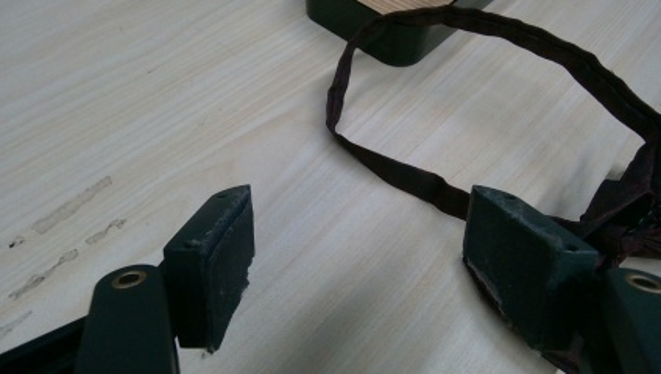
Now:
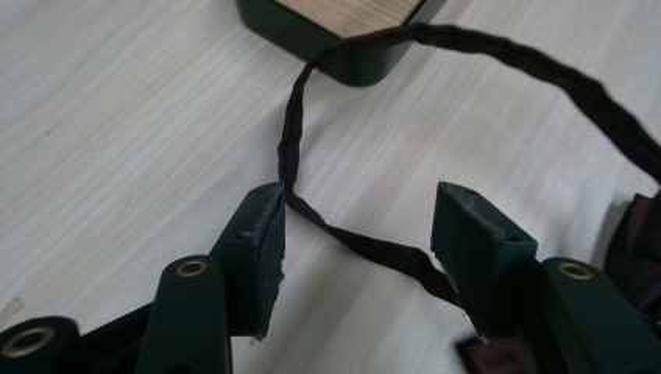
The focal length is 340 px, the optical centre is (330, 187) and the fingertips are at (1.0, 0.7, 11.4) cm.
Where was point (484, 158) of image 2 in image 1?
[497, 126]
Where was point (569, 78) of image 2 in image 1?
[569, 54]
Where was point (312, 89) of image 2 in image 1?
[358, 63]
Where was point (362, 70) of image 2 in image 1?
[399, 48]
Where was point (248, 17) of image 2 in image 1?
[314, 10]
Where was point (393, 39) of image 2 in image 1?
[426, 18]
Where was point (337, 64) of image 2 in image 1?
[380, 45]
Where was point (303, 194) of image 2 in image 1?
[343, 133]
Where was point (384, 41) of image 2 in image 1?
[419, 19]
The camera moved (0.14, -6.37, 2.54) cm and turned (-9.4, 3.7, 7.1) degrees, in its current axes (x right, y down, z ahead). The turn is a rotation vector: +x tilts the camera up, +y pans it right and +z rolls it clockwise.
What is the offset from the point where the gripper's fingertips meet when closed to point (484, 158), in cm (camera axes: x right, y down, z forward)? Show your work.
Same point in image 1: (497, 126)
Lens distortion: small
With the camera's turn undone = (497, 126) rotated by (9.4, -3.7, -7.1) degrees = (466, 49)
Parallax in y = 49 - 158 = -109 px
Pixels from centre = 49 - 187 = -138 px
Depth = (focal length × move down - pixels from centre × move ahead) / parallax = (340 × (-6.37) - (-138) × 2.54) / (-109) = (-2165.8 - (-350.52)) / (-109) = -1815.28 / (-109) = 16.7 cm
Right of the camera = (x - centre x) × depth / focal length = (484 - 330) × 16.7 / 340 = 7.6 cm
Down from the camera = (y - centre y) × depth / focal length = (158 - 187) × 16.7 / 340 = -1.4 cm
From the fingertips = (right, down, depth) - fingertips = (7.6, -1.4, 16.7) - (1.0, 0.7, 11.4) = (6.6, -2.1, 5.3) cm
Would closing now pinch that exact spot? no
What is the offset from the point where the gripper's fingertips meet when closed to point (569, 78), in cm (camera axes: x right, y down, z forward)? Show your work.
Same point in image 1: (569, 54)
Lens distortion: small
With the camera's turn undone = (569, 54) rotated by (9.4, -3.7, -7.1) degrees = (535, -37)
Parallax in y = -37 - 78 = -115 px
Pixels from centre = -37 - 187 = -224 px
Depth = (focal length × move down - pixels from centre × move ahead) / parallax = (340 × (-6.37) - (-224) × 2.54) / (-115) = (-2165.8 - (-568.96)) / (-115) = -1596.84 / (-115) = 13.9 cm
Right of the camera = (x - centre x) × depth / focal length = (569 - 330) × 13.9 / 340 = 9.8 cm
Down from the camera = (y - centre y) × depth / focal length = (78 - 187) × 13.9 / 340 = -4.5 cm
From the fingertips = (right, down, depth) - fingertips = (9.8, -4.5, 13.9) - (1.0, 0.7, 11.4) = (8.8, -5.2, 2.5) cm
Would closing now pinch that exact spot? no
